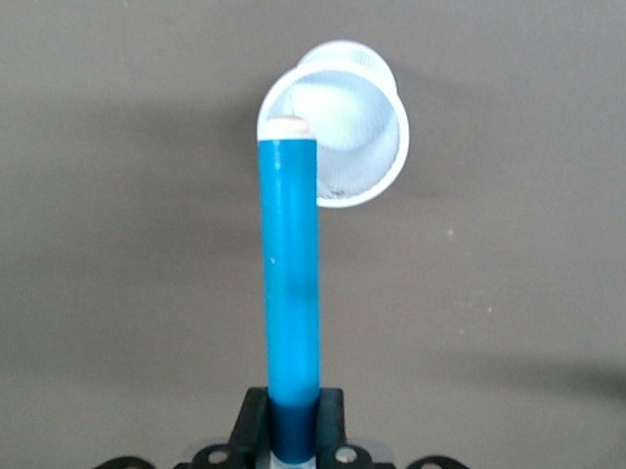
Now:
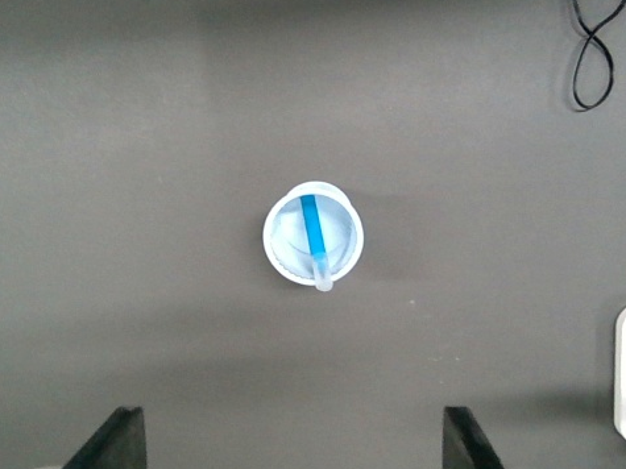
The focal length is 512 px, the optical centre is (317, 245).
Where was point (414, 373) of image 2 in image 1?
[431, 316]
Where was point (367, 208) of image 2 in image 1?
[418, 96]
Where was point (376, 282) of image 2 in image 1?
[408, 199]
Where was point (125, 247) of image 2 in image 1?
[76, 94]
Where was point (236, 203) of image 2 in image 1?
[233, 56]
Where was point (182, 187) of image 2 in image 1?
[157, 19]
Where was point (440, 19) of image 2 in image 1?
out of view
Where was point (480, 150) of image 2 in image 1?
[608, 36]
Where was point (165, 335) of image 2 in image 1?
[125, 218]
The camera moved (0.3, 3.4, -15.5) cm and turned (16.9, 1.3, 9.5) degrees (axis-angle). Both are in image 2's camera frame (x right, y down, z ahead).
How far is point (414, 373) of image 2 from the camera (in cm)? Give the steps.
Match in image 1: (431, 316)
Lens distortion: small
Without the rotation = (431, 316) rotated by (-16.9, -1.3, -9.5) degrees = (452, 458)
Disparity in y = 458 − 373 = 85 px
Pixels from centre = 458 − 245 = 213 px
Depth = (focal length × move down − pixels from centre × move ahead) / disparity = (512 × 3.4 − 213 × (-15.5)) / 85 = (1740.8 − (-3301.5)) / 85 = 5042.3 / 85 = 59.3 cm
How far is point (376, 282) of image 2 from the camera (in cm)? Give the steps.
Match in image 1: (408, 199)
Lens distortion: small
Without the rotation = (408, 199) rotated by (-16.9, -1.3, -9.5) degrees = (401, 337)
Disparity in y = 337 − 282 = 55 px
Pixels from centre = 337 − 245 = 92 px
Depth = (focal length × move down − pixels from centre × move ahead) / disparity = (512 × 3.4 − 92 × (-15.5)) / 55 = (1740.8 − (-1426)) / 55 = 3166.8 / 55 = 57.6 cm
